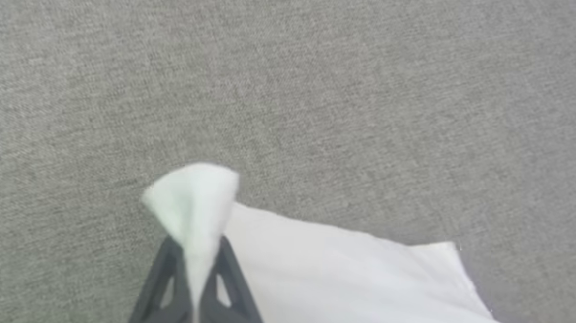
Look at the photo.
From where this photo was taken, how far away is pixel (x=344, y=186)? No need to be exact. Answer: 19 centimeters
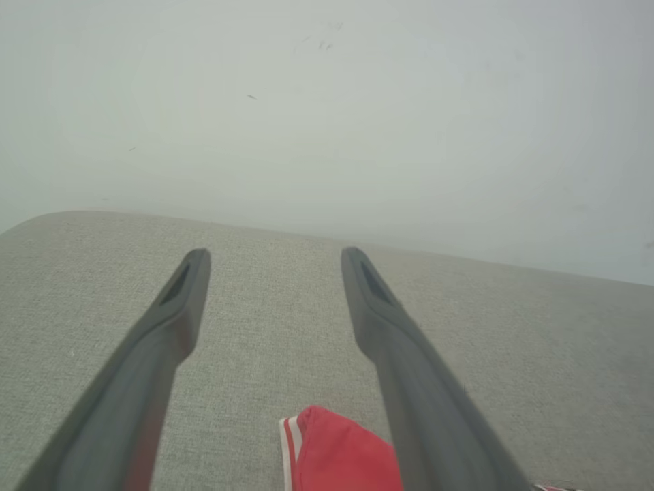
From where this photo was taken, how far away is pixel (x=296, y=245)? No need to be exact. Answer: 46 centimeters
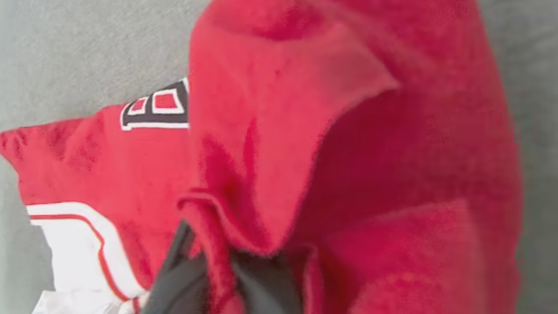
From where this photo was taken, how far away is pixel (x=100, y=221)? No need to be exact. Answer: 26 centimeters
